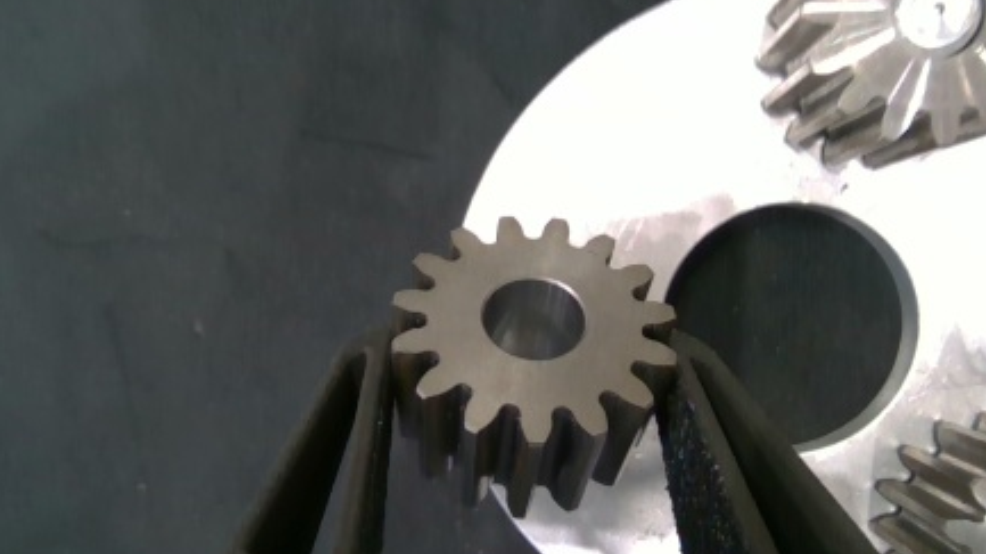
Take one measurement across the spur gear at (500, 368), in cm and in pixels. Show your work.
Actual span: about 4.1 cm
Edges: (396, 373), (673, 360)
Span in pixels = sqrt((673 - 396)^2 + (373 - 360)^2) = 277 px
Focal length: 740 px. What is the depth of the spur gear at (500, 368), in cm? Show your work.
Depth = focal length * actual span / span in pixels = 740 * 4.1 / 277 = 11.0 cm
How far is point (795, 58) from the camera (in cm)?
13.5
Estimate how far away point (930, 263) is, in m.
0.145
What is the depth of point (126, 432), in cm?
17.4
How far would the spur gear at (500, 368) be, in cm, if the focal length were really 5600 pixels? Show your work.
Depth = focal length * actual span / span in pixels = 5600 * 4.1 / 277 = 82.9 cm
